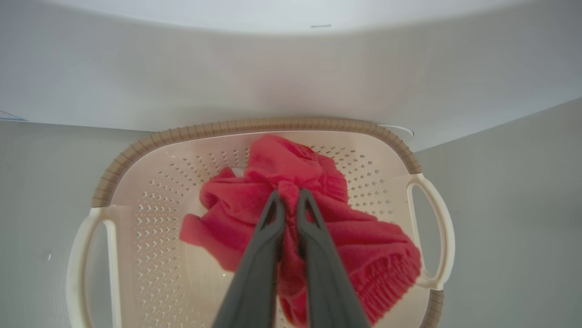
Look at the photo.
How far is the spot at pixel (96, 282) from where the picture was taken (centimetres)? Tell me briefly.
Roughly 20.2 centimetres from the viewpoint.
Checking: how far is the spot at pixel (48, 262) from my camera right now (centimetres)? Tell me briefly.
Somewhere near 15.8 centimetres.
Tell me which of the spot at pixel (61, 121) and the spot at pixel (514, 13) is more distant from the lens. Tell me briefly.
the spot at pixel (61, 121)
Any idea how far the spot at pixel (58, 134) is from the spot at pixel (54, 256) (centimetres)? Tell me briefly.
approx 9.7 centimetres
